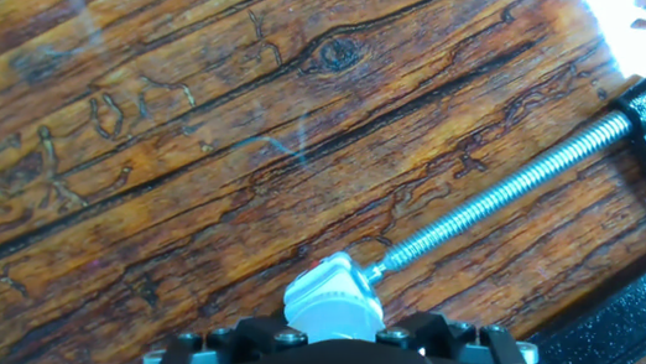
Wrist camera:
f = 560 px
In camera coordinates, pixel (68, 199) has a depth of 33.8 centimetres.
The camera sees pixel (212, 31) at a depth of 33.1 centimetres.
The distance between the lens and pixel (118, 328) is 34.0 centimetres.
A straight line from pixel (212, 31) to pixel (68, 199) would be 13.0 centimetres long.
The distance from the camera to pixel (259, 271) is 33.7 centimetres.
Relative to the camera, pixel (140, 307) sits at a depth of 33.9 centimetres.
